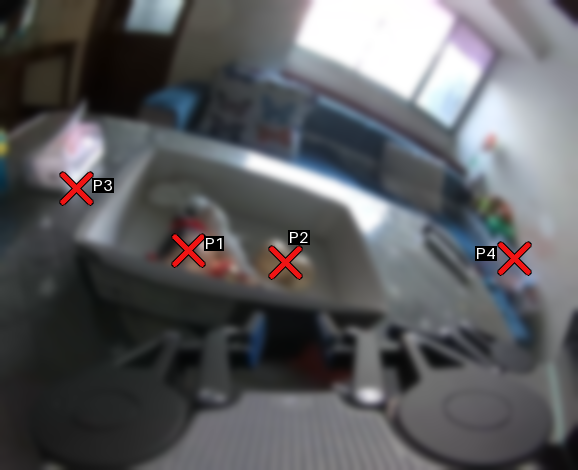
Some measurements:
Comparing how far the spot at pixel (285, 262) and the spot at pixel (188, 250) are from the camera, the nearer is the spot at pixel (188, 250).
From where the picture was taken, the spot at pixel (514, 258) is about 1.413 meters away.
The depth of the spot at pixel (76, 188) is 0.276 meters.
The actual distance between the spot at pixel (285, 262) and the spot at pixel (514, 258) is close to 1.948 meters.
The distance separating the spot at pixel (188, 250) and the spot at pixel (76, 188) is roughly 0.236 meters.
